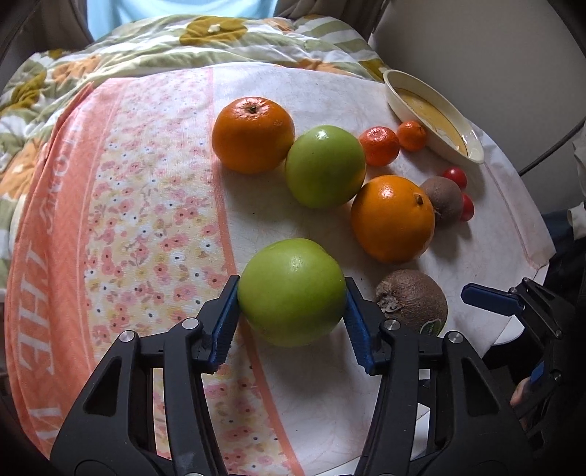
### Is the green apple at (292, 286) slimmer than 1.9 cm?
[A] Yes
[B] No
[B] No

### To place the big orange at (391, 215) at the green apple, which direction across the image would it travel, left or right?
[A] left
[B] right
[A] left

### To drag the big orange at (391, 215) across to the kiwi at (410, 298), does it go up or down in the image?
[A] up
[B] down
[B] down

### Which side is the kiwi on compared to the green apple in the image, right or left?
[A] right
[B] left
[A] right

